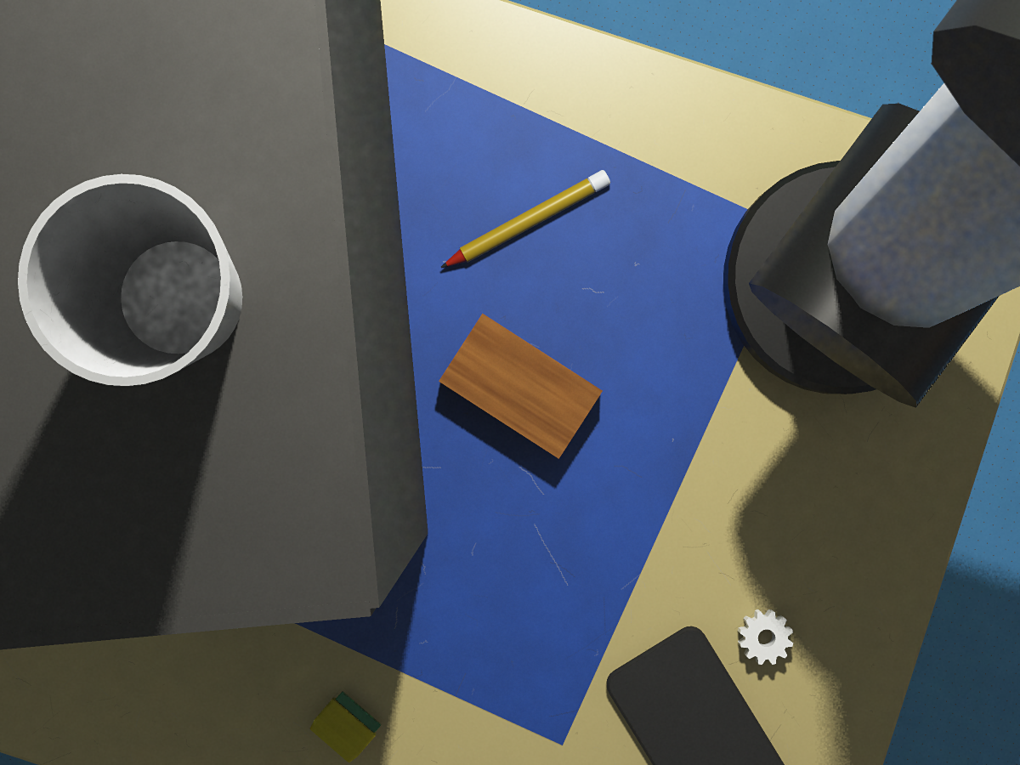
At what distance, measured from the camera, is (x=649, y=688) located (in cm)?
122.0

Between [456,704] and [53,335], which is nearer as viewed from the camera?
[53,335]

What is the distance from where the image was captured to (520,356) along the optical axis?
1203 millimetres

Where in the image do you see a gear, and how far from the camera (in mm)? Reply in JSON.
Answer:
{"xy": [773, 644], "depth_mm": 1214}

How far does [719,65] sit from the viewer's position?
1954mm

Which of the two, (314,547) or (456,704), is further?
(456,704)

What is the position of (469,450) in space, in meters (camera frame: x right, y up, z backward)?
(-0.025, -0.042, -1.230)

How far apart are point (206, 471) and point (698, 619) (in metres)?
0.53

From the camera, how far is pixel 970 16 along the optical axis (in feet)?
1.43

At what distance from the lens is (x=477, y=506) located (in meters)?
1.23

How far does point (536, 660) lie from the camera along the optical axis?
1228 millimetres

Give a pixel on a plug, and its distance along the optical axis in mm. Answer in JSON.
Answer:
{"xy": [345, 727], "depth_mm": 1217}

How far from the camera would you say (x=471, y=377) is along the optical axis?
120.2 centimetres

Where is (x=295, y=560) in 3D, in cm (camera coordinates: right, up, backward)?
(-8.3, -6.9, -77.0)

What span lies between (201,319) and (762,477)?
0.55 metres

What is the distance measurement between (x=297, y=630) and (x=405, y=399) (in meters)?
0.21

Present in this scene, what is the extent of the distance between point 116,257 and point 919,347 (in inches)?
16.75

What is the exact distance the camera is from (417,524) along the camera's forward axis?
3.654 ft

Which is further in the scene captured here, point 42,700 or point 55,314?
point 42,700
